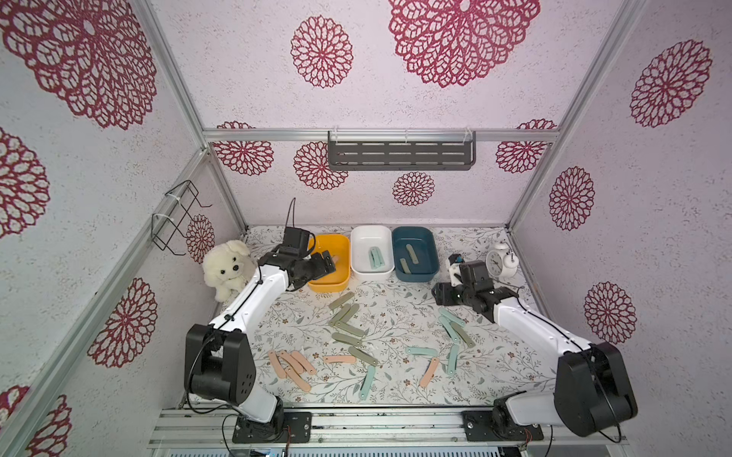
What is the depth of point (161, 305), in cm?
78.4
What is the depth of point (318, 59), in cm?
79.1
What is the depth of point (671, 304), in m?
0.633
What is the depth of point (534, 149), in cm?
100.8
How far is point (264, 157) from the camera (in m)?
1.022
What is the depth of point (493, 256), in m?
1.049
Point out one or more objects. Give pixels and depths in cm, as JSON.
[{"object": "teal plastic storage box", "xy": [424, 241], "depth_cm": 115.6}, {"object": "white twin-bell alarm clock", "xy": [500, 262], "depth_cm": 98.5}]
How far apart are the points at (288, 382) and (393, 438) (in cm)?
32.8
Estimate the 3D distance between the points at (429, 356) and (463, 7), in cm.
95.4
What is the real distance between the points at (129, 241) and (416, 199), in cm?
95.2
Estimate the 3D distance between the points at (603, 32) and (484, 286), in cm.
74.5
